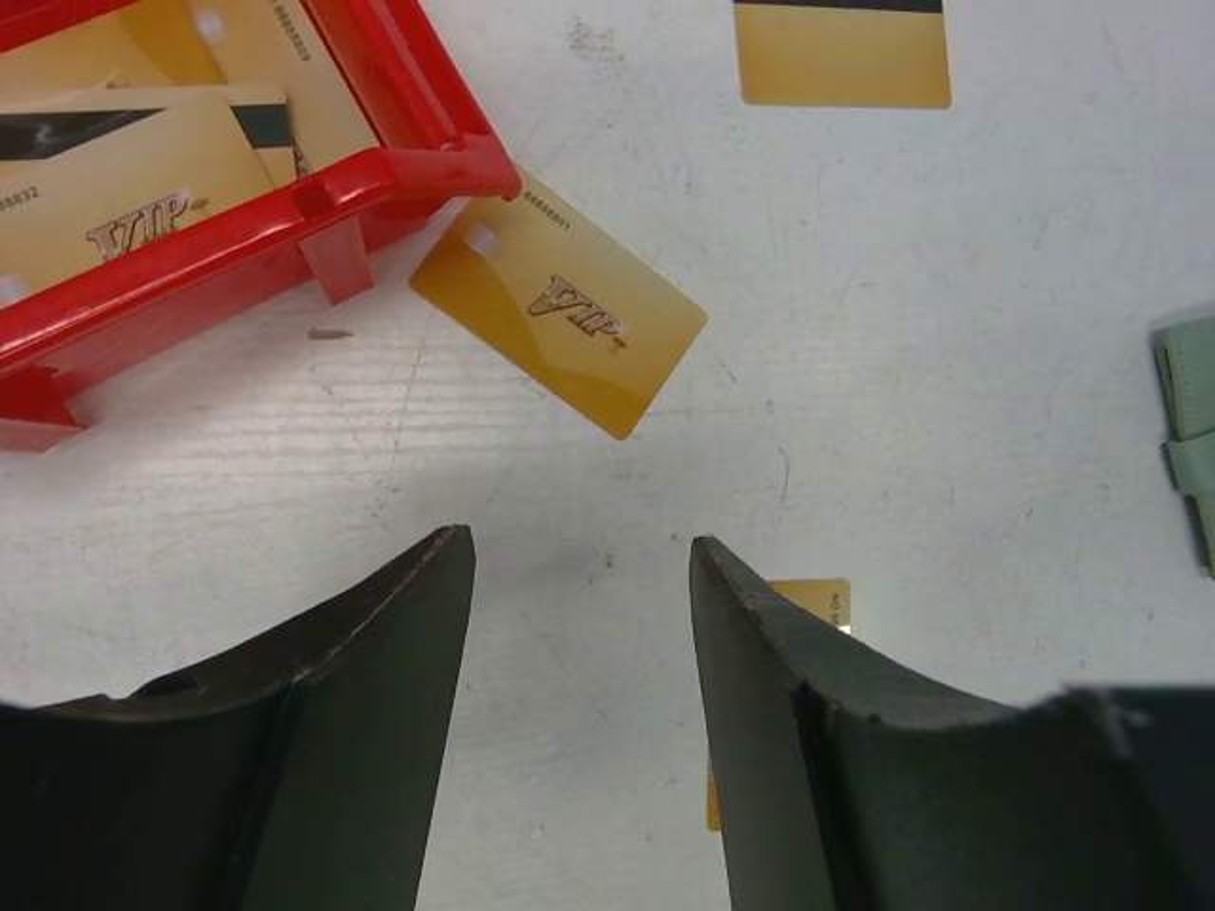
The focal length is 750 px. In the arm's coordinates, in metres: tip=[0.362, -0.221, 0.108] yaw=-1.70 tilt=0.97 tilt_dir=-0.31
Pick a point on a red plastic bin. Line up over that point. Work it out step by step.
Red plastic bin: at (69, 336)
Spot straight below the gripper: (518, 532)
Gap right in the picture ~ -0.098 m
Gap up in the picture ~ 0.041 m
Picture right, in the arm's axes = (cos(yaw), sin(yaw)) = (cos(-1.70), sin(-1.70)) = (-0.129, -0.992)
Picture up, in the arm's axes = (-sin(yaw), cos(yaw)) = (0.992, -0.129)
Move = gap right * picture right + gap up * picture up = -0.098 * (-0.129, -0.992) + 0.041 * (0.992, -0.129) = (0.053, 0.092) m
Target = tip + move = (0.362, -0.221) + (0.053, 0.092) = (0.415, -0.129) m
Distance to move = sqrt(0.053**2 + 0.092**2) = 0.106 m
Lined up to begin with (within 0.02 m)? 0.106 >= 0.02, so no
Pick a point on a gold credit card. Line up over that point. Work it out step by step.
Gold credit card: at (807, 52)
Spot straight below the gripper: (518, 532)
Gap right in the picture ~ 0.100 m
Gap up in the picture ~ 0.171 m
Picture right, in the arm's axes = (cos(yaw), sin(yaw)) = (cos(-1.70), sin(-1.70)) = (-0.129, -0.992)
Picture up, in the arm's axes = (-sin(yaw), cos(yaw)) = (0.992, -0.129)
Move = gap right * picture right + gap up * picture up = 0.100 * (-0.129, -0.992) + 0.171 * (0.992, -0.129) = (0.157, -0.121) m
Target = tip + move = (0.362, -0.221) + (0.157, -0.121) = (0.519, -0.342) m
Distance to move = sqrt(0.157**2 + (-0.121)**2) = 0.198 m
Lined up to begin with (within 0.02 m)? 0.198 >= 0.02, so no
